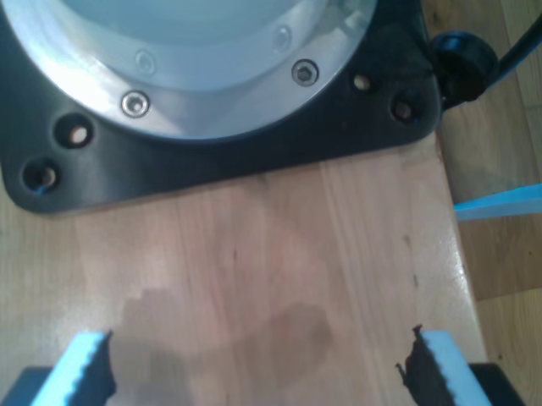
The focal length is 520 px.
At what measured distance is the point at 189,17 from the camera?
9.2 cm

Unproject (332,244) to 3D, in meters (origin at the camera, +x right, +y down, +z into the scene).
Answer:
(0.021, 0.013, 0.178)

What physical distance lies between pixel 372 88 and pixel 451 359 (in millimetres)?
96

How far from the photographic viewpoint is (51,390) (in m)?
0.102

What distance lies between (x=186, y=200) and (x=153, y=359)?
54 millimetres

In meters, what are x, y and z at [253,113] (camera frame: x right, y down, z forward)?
(-0.006, -0.028, 0.156)

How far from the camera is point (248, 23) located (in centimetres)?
9.7

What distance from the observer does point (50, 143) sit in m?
0.169

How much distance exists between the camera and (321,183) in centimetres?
17.9

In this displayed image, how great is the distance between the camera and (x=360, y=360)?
0.581 ft

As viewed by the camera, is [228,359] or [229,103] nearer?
[229,103]

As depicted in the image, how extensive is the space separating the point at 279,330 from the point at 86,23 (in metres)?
0.114

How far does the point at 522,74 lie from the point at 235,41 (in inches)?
40.68

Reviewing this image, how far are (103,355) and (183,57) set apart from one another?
70 millimetres

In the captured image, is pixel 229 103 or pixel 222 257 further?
pixel 222 257

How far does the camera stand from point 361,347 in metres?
0.177

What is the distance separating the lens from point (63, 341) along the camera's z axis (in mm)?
171

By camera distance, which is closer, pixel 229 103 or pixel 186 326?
pixel 229 103

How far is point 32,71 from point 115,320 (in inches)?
3.37

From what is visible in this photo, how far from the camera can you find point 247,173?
0.172 m

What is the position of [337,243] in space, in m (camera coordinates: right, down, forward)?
(0.023, 0.013, 0.179)
